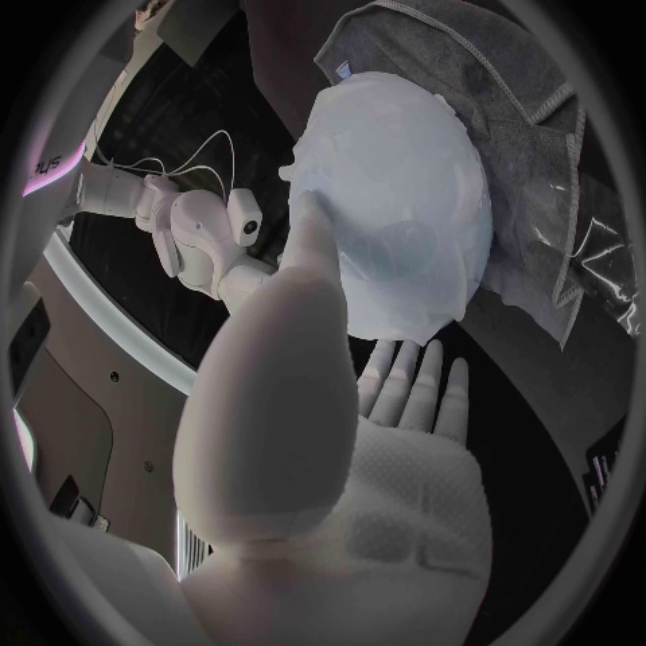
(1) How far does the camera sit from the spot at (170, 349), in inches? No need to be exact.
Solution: 52
